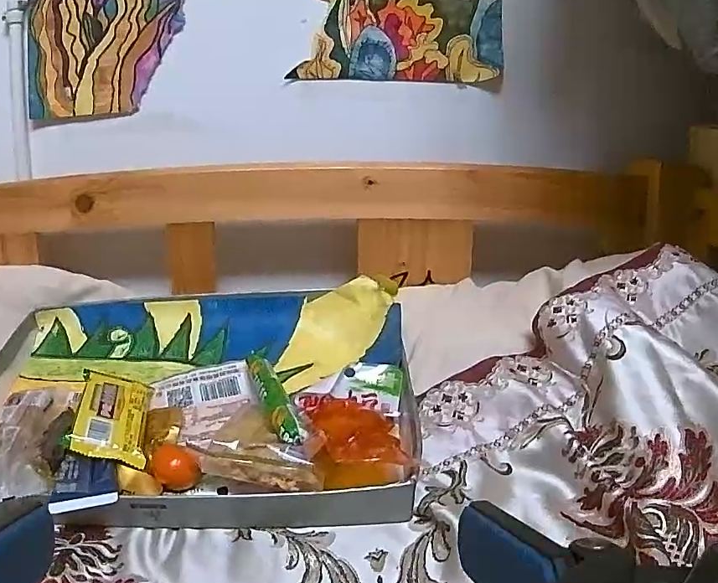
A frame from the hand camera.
Point to a floral bedspread, then give the depth in centimetres. If it isn't there, say "None". Answer: (627, 449), 37.6 cm
Between pixel (701, 298) and pixel (229, 513), what's closest to the camera? Answer: Pixel (229, 513).
Tell me which of pixel (139, 432) and pixel (34, 145) sits nearer to the lens. Answer: Pixel (139, 432).
